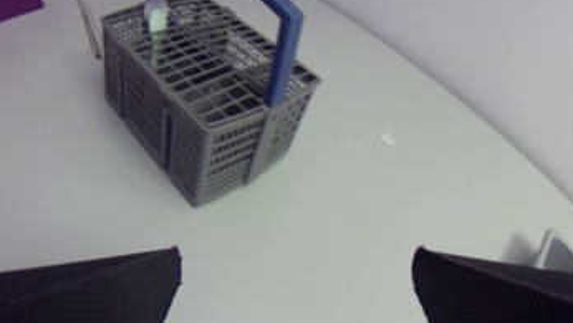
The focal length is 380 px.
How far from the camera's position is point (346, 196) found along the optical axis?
44.9cm

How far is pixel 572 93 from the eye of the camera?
0.538 meters

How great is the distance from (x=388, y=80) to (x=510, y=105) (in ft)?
0.842

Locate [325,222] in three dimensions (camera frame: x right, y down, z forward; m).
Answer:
(0.043, 0.068, 0.414)

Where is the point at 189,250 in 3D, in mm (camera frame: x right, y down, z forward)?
(-94, 86, 348)

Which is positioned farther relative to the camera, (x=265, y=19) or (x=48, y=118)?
(x=265, y=19)

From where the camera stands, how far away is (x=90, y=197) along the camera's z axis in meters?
0.353

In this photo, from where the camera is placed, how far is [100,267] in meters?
0.068

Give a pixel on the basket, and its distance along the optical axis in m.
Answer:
(209, 88), 0.334 m

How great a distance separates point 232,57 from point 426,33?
0.512 metres

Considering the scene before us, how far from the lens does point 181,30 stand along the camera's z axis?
0.382m

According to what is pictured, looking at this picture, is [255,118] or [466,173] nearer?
[255,118]

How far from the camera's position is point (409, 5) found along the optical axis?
70.7 cm

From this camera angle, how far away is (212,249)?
1.171 feet

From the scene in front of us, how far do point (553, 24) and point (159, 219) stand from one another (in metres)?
0.691

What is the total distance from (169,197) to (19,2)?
556mm

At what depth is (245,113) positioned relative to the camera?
0.313 metres

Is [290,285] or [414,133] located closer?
[290,285]
